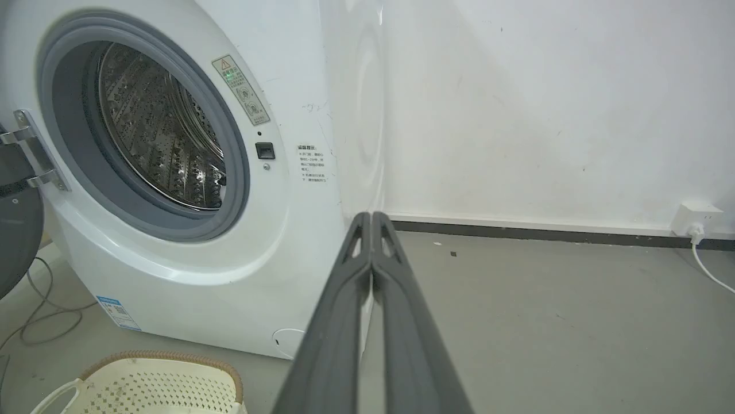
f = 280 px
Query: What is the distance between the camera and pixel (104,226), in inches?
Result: It's roughly 20.1in from the lens.
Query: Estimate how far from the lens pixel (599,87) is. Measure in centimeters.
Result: The depth is 67.8cm.
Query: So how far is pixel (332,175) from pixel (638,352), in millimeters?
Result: About 769mm, straight-line.
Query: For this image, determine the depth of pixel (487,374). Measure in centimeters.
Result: I'd say 57.3cm.
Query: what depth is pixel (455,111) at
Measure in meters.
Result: The depth is 0.768m.
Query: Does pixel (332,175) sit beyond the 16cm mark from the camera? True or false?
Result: true
